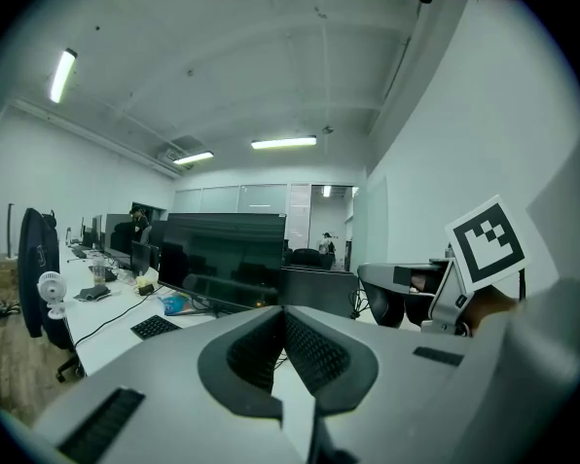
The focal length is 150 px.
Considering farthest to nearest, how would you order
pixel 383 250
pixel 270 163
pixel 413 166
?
1. pixel 270 163
2. pixel 383 250
3. pixel 413 166

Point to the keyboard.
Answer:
[154,327]

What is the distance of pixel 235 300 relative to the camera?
56.4 cm

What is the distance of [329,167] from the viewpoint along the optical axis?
142.45 inches

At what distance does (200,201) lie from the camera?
4236 millimetres

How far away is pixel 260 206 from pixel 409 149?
10.986 feet

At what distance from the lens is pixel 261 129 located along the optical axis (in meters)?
3.42

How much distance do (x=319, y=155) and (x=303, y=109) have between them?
124.7cm

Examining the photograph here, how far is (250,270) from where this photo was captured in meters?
0.58

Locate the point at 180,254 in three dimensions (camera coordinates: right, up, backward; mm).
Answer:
(-551, -111, -629)

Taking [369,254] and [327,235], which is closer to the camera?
[369,254]

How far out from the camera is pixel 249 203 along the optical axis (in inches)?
153.75

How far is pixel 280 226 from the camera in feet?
1.96

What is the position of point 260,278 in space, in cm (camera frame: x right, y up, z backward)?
(-11.9, -18.8, -56.7)

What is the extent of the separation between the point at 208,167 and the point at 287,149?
266.1cm

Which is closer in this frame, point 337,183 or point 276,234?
point 276,234

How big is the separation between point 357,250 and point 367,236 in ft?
1.19

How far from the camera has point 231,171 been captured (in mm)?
4100
